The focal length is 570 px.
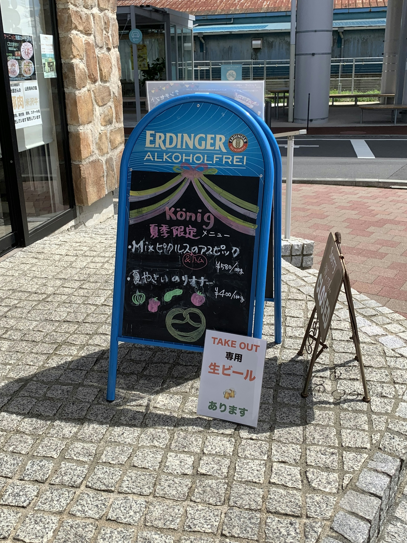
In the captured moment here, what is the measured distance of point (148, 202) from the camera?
2772 millimetres

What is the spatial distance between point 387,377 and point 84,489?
173 cm

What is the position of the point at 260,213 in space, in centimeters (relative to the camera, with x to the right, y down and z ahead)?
(26, -27, 267)

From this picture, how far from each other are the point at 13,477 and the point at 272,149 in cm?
209

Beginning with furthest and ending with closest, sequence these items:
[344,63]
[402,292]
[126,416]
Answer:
[344,63] → [402,292] → [126,416]

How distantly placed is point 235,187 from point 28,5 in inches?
137

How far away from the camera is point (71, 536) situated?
6.77 feet

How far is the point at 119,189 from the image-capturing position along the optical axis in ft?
8.87

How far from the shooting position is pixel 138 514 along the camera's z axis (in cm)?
216

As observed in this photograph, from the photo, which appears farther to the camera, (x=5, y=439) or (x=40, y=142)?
(x=40, y=142)

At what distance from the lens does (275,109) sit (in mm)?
22234

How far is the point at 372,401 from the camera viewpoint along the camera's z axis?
9.53ft

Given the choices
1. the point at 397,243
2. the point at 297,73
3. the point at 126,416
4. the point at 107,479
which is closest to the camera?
the point at 107,479

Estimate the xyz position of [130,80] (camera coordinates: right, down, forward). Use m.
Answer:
(-3.04, -7.94, 23.74)

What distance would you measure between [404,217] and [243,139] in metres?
4.93

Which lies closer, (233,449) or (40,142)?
(233,449)

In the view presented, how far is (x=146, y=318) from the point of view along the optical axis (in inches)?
113

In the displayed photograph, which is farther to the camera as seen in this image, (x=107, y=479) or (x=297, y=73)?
(x=297, y=73)

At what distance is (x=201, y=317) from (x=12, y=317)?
1547 millimetres

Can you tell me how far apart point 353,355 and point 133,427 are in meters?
1.40

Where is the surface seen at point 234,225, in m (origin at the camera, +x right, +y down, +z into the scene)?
(0.15, -0.22, 2.71)

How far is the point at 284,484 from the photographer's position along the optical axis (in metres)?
2.33

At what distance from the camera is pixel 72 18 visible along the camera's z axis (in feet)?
17.1
